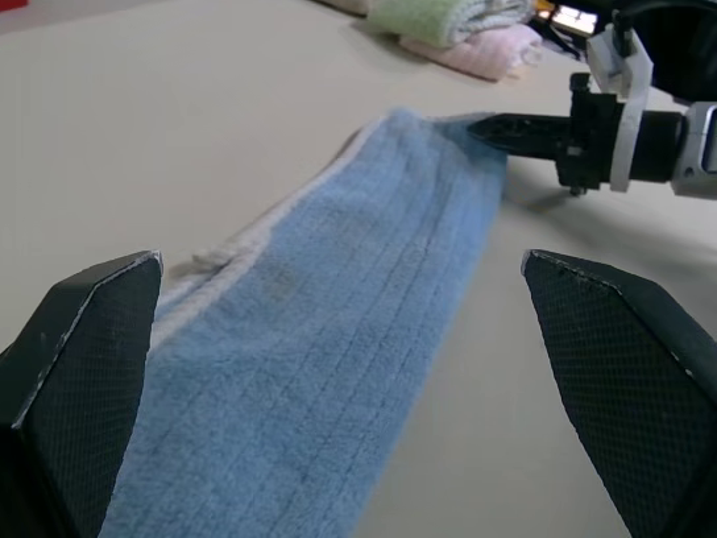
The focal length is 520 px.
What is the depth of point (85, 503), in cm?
6.6
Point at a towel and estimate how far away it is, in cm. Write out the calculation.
Pixel: (297, 340)
Opposite edges: (179, 282), (418, 391)
Span in the image = sqrt((418 - 179)**2 + (391 - 282)**2) = 263 px
Real span ~ 11.6 cm
Depth = focal length * real span / span in the image = 520 * 11.6 / 263 = 22.9 cm
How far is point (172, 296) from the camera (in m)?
0.23
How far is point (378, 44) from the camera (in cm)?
59.8
